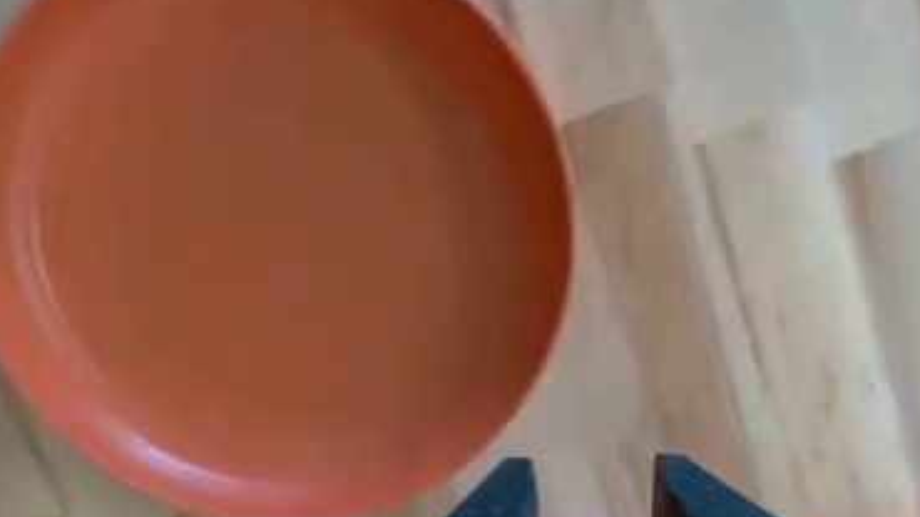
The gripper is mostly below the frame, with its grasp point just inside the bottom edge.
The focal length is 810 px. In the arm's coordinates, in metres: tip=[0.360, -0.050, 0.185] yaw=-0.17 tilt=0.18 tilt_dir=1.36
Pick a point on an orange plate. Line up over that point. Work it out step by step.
Orange plate: pixel (267, 217)
Spot straight below the gripper: (552, 322)
Offset right in the picture: about -0.100 m
Offset up in the picture: about 0.035 m
Picture right, in the arm's axes = (cos(yaw), sin(yaw)) = (cos(-0.17), sin(-0.17)) = (0.986, -0.169)
Picture up, in the arm's axes = (-sin(yaw), cos(yaw)) = (0.169, 0.986)
Move = offset right * picture right + offset up * picture up = -0.100 * (0.986, -0.169) + 0.035 * (0.169, 0.986) = (-0.093, 0.051) m
Target = tip + move = (0.360, -0.050) + (-0.093, 0.051) = (0.267, 0.001) m
Length of the move = sqrt((-0.093)^2 + 0.051^2) = 0.106 m
Already lined up (within 0.02 m)? 0.106 >= 0.02, so no
